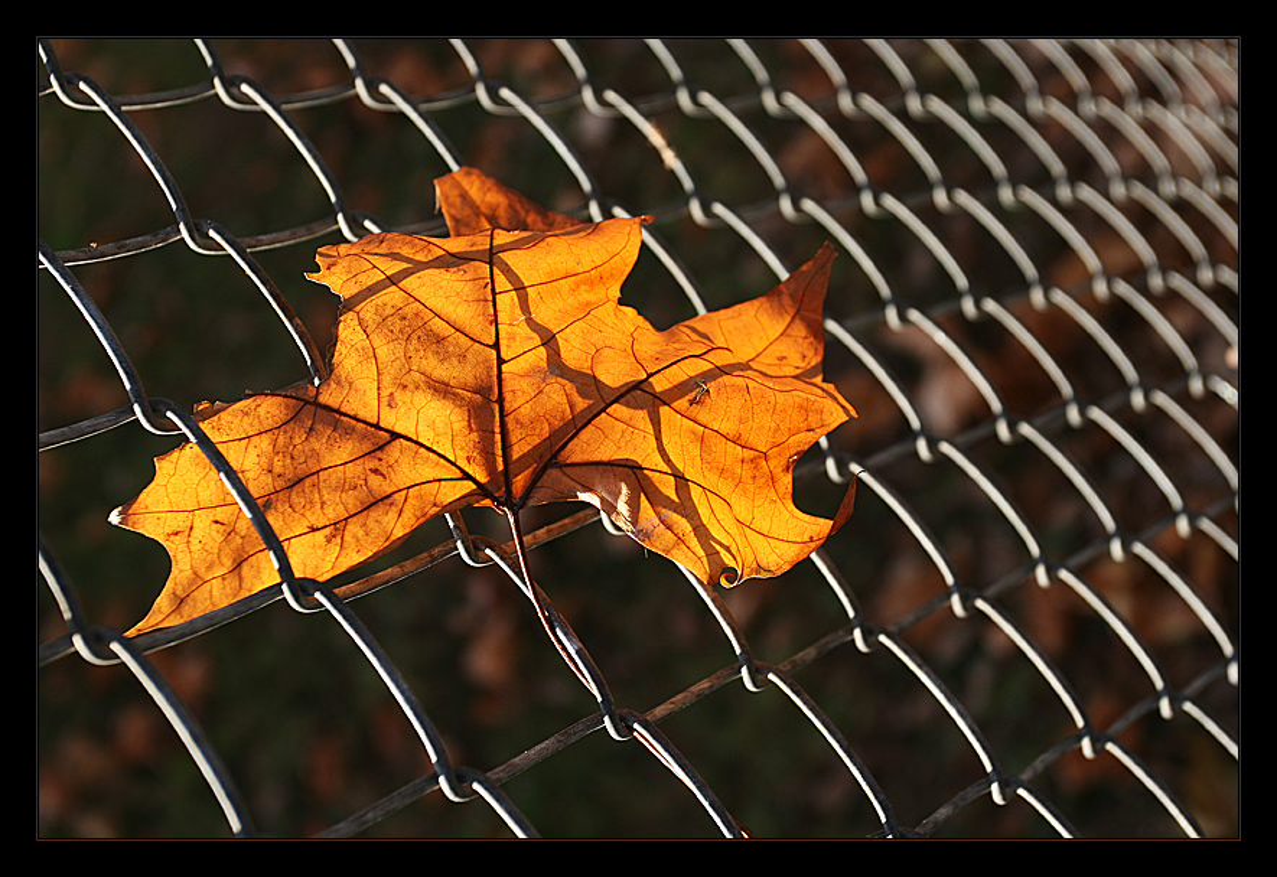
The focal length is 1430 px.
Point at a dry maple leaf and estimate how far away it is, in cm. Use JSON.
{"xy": [510, 411], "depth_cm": 29.5}
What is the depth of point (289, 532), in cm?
28.4
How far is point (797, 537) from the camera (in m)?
0.298
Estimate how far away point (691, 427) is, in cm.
29.8
